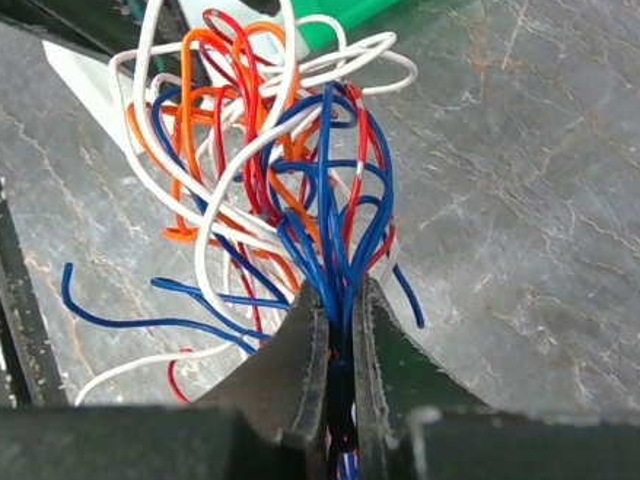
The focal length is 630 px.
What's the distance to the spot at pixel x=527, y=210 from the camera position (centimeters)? 31.2 cm, roughly.
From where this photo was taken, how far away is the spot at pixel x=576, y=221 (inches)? About 11.9 in.
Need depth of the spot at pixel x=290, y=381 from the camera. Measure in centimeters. 8.7 cm, roughly.
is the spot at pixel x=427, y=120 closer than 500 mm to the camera Yes
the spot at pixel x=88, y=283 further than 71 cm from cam No
